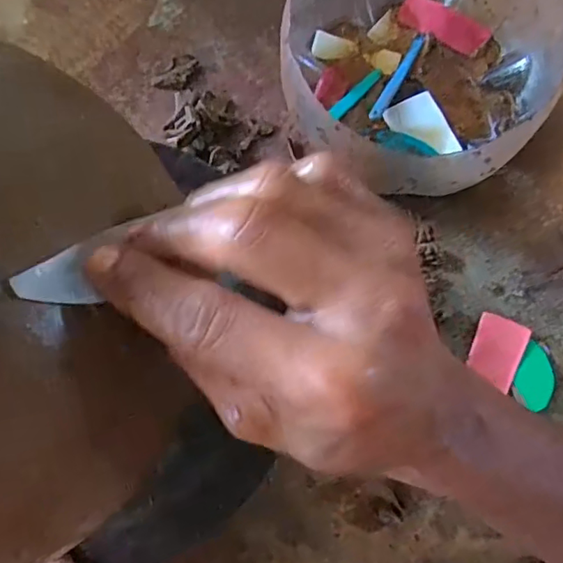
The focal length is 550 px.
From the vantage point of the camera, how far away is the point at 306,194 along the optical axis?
18.5 centimetres

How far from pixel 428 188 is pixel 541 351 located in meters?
0.193

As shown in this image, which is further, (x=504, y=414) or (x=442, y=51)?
(x=442, y=51)

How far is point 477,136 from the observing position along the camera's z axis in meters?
0.536

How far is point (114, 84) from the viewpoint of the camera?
1.927 feet

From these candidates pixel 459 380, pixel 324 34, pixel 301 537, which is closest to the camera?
pixel 459 380

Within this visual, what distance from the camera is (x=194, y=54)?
59.5 centimetres

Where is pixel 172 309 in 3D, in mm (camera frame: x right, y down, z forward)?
(-33, 8, 168)

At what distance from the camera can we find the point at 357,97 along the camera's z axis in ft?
1.822

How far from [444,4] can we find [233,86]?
0.786ft

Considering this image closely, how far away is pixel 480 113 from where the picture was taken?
1.775 ft

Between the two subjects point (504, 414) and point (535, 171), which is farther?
point (535, 171)

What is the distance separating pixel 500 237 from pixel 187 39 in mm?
393

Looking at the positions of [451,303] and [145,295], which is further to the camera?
[451,303]

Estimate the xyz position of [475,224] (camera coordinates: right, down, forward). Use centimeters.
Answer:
(19.3, -5.7, 53.9)

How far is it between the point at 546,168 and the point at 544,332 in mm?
164

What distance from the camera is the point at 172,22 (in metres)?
0.600

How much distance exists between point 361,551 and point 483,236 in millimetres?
313

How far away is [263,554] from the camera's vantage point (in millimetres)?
496

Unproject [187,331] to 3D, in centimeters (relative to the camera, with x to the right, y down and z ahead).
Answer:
(-2.8, 1.5, 16.4)

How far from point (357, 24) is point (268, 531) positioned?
50.6 cm

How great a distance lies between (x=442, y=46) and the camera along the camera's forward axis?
22.07 inches

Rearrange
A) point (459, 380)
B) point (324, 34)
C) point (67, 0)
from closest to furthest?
point (459, 380)
point (324, 34)
point (67, 0)
